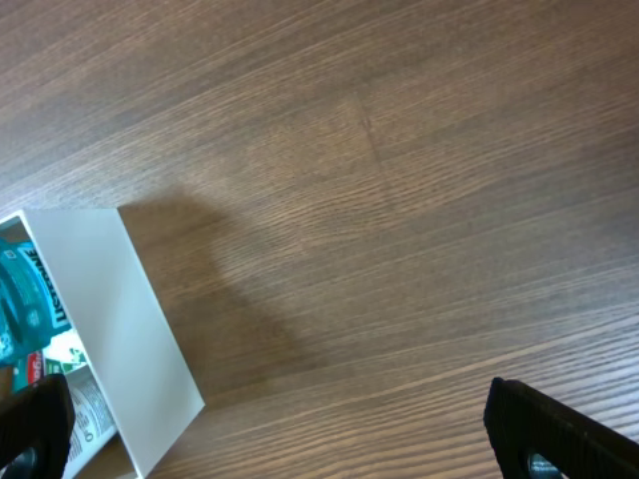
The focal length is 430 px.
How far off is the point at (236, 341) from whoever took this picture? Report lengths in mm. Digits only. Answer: 352
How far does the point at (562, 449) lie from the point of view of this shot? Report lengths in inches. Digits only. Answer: 3.0
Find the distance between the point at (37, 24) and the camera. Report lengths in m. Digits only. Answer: 0.352
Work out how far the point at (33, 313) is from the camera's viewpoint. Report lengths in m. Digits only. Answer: 0.241
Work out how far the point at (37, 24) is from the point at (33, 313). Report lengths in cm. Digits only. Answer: 26.5
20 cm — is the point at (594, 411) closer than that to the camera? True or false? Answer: False
